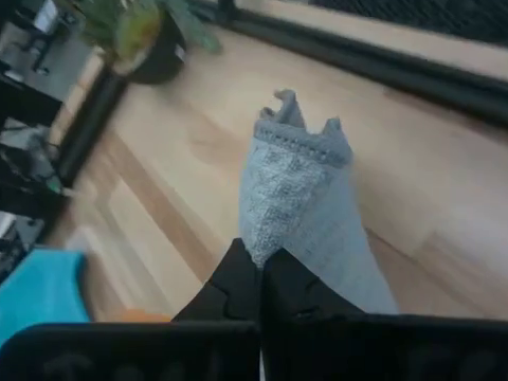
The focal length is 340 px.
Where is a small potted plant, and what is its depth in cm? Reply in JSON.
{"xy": [141, 31], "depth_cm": 38.3}
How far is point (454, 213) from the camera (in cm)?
21.1
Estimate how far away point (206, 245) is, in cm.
33.2
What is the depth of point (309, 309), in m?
0.06
